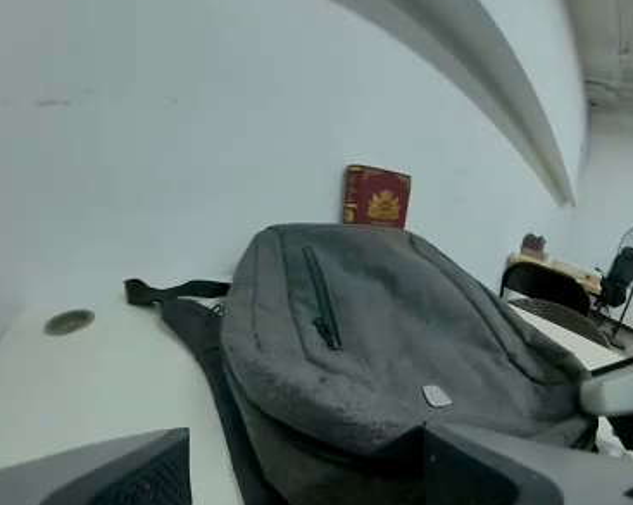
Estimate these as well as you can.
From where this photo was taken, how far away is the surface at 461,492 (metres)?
0.05
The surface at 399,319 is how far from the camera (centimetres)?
25
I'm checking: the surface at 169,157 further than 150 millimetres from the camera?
Yep.
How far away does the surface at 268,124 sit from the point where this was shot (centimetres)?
45
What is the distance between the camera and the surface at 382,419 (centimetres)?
8
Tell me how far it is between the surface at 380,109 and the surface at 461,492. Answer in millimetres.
691
